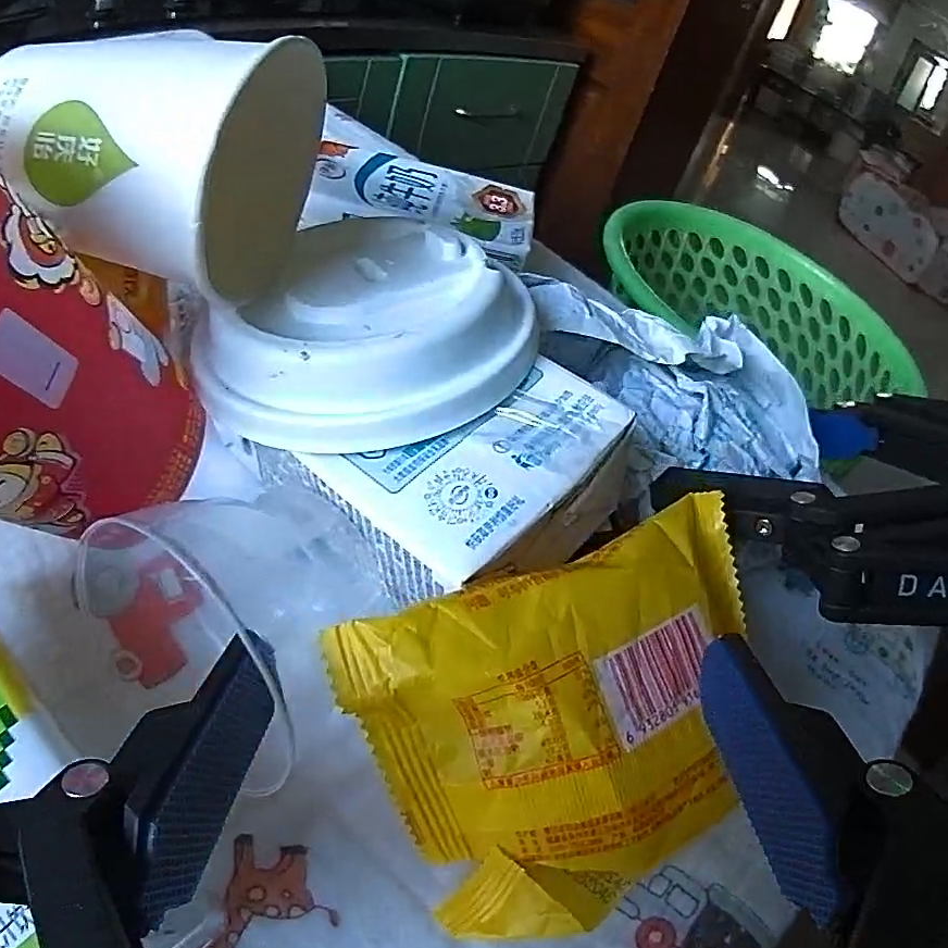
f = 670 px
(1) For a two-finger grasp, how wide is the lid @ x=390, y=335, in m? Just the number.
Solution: 0.088
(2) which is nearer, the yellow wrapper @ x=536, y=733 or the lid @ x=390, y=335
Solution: yellow wrapper
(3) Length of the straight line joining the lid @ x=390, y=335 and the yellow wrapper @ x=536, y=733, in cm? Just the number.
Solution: 9.0
